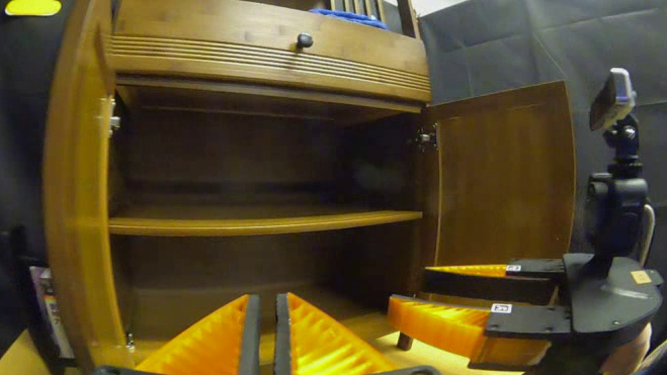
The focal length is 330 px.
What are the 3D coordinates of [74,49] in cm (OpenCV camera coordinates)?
(-11.9, -7.1, 10.1)

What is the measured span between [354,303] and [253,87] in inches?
25.60

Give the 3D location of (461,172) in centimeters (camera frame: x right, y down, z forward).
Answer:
(23.7, -2.4, 56.8)

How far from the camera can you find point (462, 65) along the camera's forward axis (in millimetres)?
1232

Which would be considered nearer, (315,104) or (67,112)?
(67,112)

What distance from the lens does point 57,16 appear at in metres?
0.52

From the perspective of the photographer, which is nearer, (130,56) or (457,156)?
(130,56)

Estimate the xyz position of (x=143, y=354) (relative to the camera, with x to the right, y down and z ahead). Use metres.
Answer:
(-0.307, 0.356, 0.432)

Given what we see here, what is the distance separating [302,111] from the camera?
723mm

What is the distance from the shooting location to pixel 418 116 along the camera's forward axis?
623mm

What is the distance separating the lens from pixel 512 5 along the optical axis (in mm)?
971

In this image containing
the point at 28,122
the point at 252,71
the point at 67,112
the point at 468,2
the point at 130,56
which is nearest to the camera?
the point at 67,112

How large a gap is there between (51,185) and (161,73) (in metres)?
0.34

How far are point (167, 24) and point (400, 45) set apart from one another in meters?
0.42

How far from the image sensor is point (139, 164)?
2.209 ft

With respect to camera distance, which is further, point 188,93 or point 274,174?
point 274,174

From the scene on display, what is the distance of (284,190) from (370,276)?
0.35m

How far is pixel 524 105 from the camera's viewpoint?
45.5 centimetres

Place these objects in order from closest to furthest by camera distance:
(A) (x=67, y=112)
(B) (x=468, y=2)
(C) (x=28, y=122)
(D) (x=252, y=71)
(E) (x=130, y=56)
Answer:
(A) (x=67, y=112)
(E) (x=130, y=56)
(D) (x=252, y=71)
(C) (x=28, y=122)
(B) (x=468, y=2)

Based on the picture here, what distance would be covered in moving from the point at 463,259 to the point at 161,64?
623 mm

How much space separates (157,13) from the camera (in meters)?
0.35

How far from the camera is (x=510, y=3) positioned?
0.98m

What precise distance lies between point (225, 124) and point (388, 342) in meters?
0.71
